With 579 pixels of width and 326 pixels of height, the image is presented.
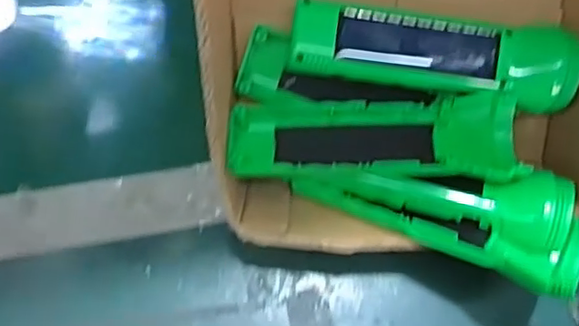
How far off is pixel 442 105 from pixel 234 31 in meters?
0.13

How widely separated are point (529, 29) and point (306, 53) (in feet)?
0.42

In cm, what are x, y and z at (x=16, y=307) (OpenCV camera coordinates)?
(-16.9, 9.0, 36.8)

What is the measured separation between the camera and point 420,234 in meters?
0.32

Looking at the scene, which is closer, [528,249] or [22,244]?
[528,249]

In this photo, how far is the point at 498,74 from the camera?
0.34 m

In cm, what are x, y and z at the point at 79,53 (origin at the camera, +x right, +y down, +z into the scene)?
(-16.5, -8.6, 46.5)

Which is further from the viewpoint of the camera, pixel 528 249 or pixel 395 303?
pixel 395 303

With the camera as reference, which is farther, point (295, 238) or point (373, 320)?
point (373, 320)

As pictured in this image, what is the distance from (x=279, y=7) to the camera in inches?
14.10

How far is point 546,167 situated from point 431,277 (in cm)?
10.5

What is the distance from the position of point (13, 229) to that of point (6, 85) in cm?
12.4

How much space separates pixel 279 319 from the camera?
372mm

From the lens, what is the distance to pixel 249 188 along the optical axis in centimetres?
36.5

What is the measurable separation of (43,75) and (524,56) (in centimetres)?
34.6

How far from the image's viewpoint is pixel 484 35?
13.26 inches

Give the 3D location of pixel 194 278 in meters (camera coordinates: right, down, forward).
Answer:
(-0.061, 0.074, 0.381)

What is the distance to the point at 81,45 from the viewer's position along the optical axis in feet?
1.52

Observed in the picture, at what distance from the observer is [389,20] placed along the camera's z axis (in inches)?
13.15

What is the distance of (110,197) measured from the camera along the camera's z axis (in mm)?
391

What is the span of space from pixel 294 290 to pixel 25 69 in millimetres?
264
